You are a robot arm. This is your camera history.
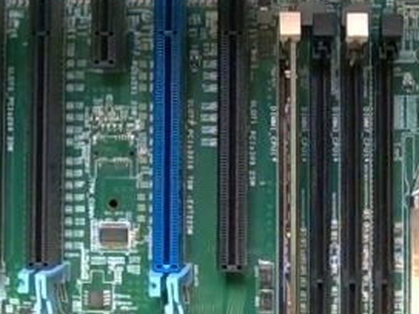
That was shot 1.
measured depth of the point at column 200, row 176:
8.0 inches
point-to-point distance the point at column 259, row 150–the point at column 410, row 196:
2.0 inches
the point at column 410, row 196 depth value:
7.7 inches
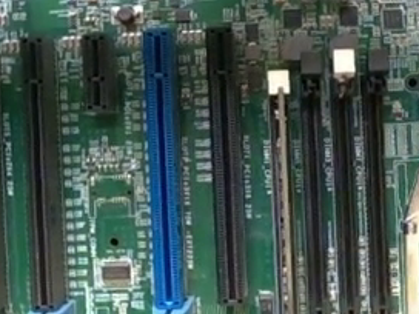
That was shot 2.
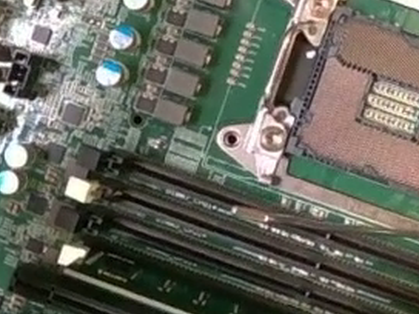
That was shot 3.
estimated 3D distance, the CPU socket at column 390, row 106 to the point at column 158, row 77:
3.1 inches
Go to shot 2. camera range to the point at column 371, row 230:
7.8 inches
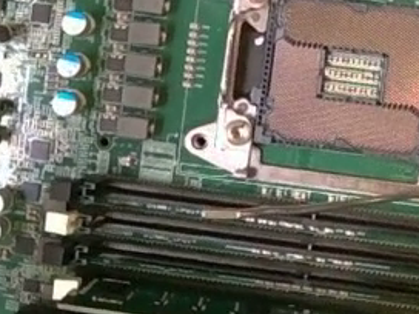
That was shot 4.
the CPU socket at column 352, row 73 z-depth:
7.8 inches
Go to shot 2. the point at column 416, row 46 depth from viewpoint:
7.7 inches
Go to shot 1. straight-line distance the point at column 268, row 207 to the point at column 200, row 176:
1.0 inches
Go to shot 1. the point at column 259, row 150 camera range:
7.9 inches
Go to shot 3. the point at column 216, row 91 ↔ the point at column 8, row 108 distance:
2.8 inches
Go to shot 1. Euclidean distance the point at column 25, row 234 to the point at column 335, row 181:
4.1 inches
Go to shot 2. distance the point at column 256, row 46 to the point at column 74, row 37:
2.4 inches
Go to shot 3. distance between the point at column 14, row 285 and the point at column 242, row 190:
3.2 inches
